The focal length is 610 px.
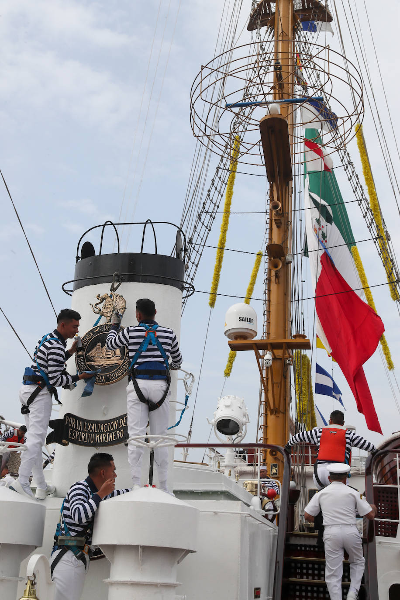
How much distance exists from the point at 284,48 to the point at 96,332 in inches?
513

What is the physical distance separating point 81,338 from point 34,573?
233cm

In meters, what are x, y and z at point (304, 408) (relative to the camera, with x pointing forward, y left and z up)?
(20.80, -3.57, -3.71)

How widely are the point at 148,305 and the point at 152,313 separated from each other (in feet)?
0.27

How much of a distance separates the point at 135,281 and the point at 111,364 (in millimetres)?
872

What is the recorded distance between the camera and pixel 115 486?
16.5 ft

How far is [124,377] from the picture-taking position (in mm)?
5570

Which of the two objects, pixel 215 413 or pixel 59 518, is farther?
pixel 215 413

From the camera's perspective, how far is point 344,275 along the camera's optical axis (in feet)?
51.9

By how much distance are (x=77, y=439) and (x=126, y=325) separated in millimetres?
1142

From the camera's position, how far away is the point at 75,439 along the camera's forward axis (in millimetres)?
5539

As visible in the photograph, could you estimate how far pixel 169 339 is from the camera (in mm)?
5234

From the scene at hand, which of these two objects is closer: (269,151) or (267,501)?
(267,501)

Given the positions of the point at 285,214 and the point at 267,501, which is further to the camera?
the point at 285,214

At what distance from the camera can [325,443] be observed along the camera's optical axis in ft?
19.8

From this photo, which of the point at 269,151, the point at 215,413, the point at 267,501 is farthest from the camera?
the point at 269,151

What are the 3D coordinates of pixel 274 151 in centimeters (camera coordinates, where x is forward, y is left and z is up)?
(1306, -161, 318)

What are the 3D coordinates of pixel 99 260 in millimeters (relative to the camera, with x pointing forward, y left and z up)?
(6129, 1008, 398)

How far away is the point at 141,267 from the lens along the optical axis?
598 cm

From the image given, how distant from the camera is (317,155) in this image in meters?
17.2

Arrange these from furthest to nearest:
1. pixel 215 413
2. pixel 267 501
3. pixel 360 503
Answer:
pixel 215 413
pixel 267 501
pixel 360 503

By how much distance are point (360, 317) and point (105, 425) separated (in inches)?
412

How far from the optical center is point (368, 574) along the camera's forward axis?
5387mm
